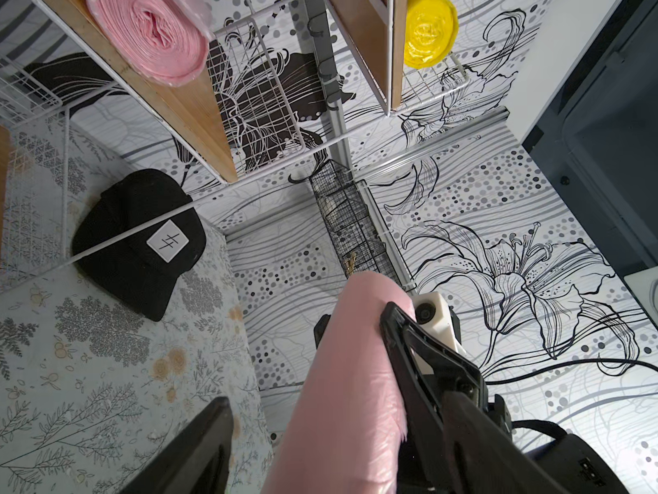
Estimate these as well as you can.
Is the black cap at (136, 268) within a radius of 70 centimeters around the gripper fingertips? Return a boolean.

true

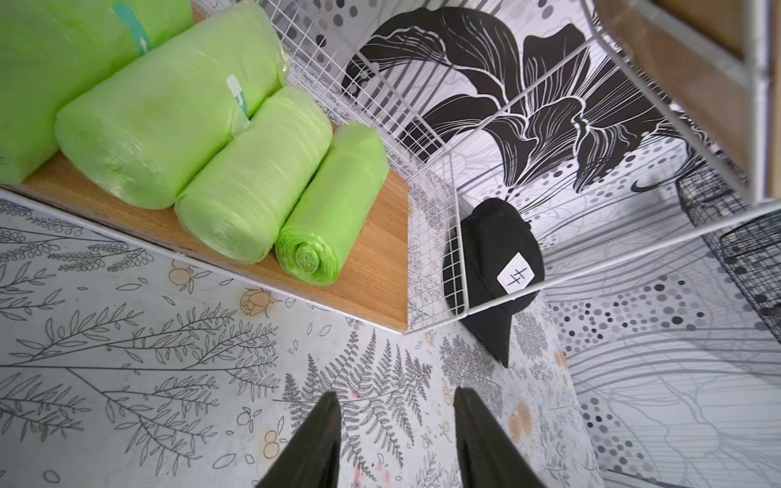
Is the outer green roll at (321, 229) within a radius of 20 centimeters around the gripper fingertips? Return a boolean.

true

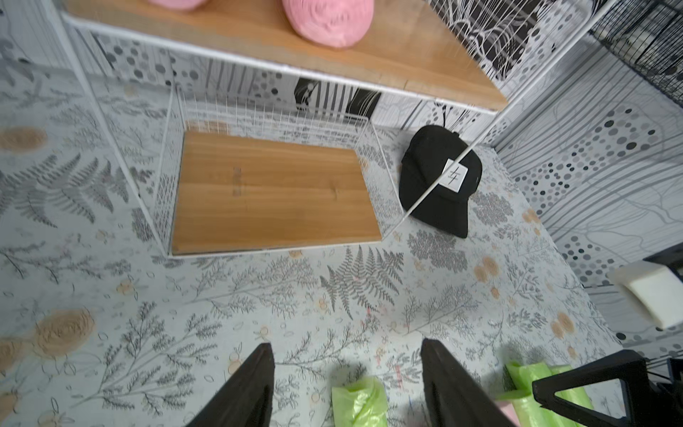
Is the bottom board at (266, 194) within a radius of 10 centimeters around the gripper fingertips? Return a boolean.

false

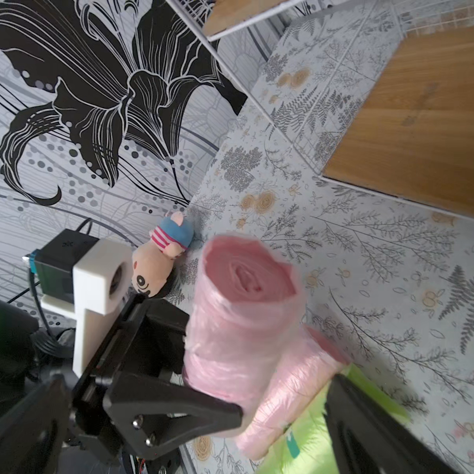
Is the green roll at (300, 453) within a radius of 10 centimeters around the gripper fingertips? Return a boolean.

false

